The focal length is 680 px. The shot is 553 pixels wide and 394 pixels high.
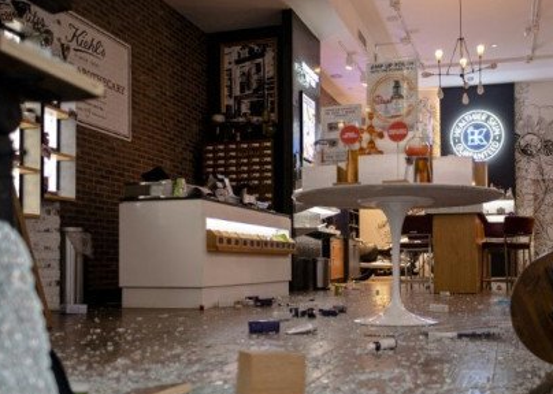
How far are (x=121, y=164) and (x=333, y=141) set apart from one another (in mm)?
2748

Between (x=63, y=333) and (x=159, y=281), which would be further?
(x=159, y=281)

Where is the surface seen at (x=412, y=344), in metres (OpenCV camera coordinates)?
(0.62, 0.67, 3.03)

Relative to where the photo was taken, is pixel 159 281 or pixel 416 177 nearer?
pixel 416 177

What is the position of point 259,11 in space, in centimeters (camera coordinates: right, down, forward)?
(-23, -246, 921)

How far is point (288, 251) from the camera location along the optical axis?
317 inches

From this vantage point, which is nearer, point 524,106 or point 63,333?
point 63,333

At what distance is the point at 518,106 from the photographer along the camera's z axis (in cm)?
1468

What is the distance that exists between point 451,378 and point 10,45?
1.59 meters

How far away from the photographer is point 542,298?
2007 mm

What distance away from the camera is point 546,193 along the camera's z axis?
14.2m

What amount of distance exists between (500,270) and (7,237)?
533 inches

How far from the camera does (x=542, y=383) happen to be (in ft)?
5.12

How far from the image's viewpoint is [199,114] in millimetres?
9545

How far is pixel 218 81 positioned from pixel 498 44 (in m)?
5.80

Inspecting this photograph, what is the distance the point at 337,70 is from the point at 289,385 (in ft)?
38.5

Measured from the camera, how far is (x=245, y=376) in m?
1.62

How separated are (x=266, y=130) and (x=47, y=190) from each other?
4.12 m

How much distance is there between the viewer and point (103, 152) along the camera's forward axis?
291 inches

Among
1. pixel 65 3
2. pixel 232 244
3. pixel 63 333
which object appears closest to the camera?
pixel 63 333

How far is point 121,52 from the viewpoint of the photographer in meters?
7.80

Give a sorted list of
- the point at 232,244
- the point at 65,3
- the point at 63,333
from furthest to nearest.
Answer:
1. the point at 232,244
2. the point at 65,3
3. the point at 63,333

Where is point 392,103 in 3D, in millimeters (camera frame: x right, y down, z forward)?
(719, -578, 4266)
